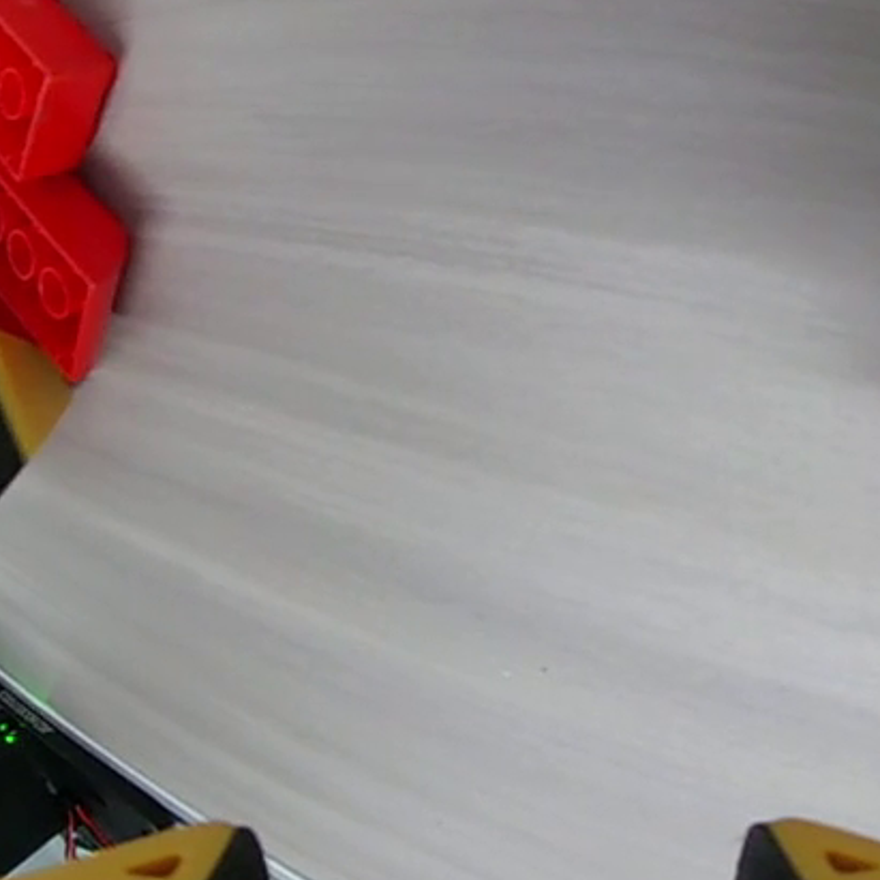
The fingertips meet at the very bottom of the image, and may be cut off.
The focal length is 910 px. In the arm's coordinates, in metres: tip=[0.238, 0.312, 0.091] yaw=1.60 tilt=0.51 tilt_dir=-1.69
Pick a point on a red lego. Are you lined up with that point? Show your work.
Red lego: pixel (13, 56)
Going straight down, the gripper lands at: (753, 547)
Offset right in the picture ≈ -0.166 m
Offset up in the picture ≈ 0.094 m
Picture right, in the arm's axes = (cos(yaw), sin(yaw)) = (cos(1.60), sin(1.60)) = (-0.029, 1.000)
Picture up, in the arm's axes = (-sin(yaw), cos(yaw)) = (-1.000, -0.029)
Move = offset right × picture right + offset up × picture up = -0.166 × (-0.029, 1.000) + 0.094 × (-1.000, -0.029) = (-0.089, -0.169) m
Goal = tip + move = (0.238, 0.312) + (-0.089, -0.169) = (0.149, 0.143) m
Distance to move = √((-0.089)² + (-0.169)²) = 0.191 m
Lined up (within 0.02 m)? 0.191 ≥ 0.02, so no
